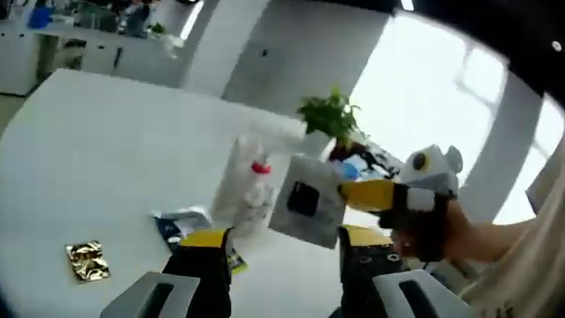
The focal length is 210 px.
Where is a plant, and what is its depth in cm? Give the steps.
Location: (329, 114)
Edge pixels: (301, 103), (356, 123)
Size in the image = √((356 − 301)² + (123 − 103)²) = 59 px
True size ≈ 32.1 cm
Distance = focal length × true size / size in the image = 210 × 32.1 / 59 = 114.3 cm
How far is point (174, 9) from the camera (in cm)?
447.7
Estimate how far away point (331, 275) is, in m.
0.36
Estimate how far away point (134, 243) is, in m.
0.23
